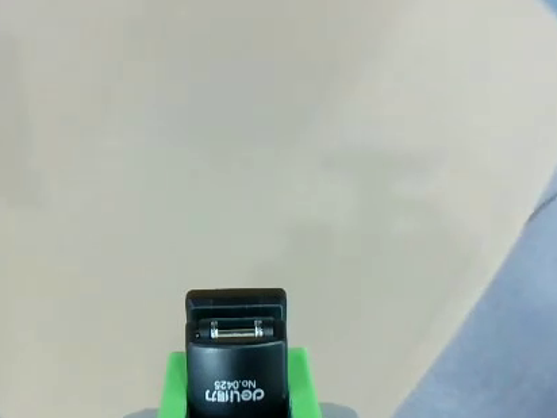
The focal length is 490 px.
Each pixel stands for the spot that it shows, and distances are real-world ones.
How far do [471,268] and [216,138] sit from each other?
0.796ft

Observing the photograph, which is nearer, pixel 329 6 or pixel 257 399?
pixel 257 399

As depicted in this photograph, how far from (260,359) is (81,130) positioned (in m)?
0.29

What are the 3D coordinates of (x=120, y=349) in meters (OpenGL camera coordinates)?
(-0.131, -0.117, -0.385)

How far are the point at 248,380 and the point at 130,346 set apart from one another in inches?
11.81

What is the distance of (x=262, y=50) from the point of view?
0.36m

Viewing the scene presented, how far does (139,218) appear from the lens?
0.37 meters

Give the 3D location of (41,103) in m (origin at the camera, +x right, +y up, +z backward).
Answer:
(-0.182, 0.085, -0.347)

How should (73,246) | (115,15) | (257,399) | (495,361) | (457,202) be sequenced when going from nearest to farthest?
(257,399), (115,15), (73,246), (457,202), (495,361)

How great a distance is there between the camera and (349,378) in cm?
41.1

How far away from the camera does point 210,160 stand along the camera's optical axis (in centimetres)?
37.0

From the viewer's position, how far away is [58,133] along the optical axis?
1.157 feet

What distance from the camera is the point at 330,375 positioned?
0.41 meters

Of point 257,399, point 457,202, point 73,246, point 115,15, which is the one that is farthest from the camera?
point 457,202

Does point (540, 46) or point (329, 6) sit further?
point (540, 46)

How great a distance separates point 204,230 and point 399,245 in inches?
6.24

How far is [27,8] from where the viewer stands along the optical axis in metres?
0.33

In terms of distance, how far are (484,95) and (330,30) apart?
141 mm

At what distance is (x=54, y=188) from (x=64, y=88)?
79mm

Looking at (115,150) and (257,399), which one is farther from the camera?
(115,150)

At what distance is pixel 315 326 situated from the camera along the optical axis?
1.312 ft

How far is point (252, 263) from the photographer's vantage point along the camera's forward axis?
38.6 cm

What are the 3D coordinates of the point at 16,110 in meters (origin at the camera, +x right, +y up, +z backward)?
(-0.204, 0.081, -0.345)
